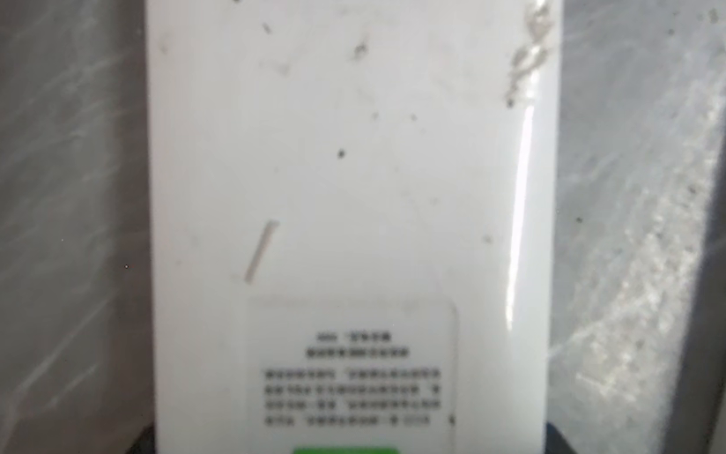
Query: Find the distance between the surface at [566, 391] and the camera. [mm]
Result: approximately 106 millimeters
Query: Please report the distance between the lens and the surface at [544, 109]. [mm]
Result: approximately 76 millimeters
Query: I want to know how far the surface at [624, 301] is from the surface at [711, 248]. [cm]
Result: approximately 1.6 centimeters
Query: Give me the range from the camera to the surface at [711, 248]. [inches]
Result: approximately 3.9 inches
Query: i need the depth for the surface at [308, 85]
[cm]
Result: approximately 7.4 centimeters
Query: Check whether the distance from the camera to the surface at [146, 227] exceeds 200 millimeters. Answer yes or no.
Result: no
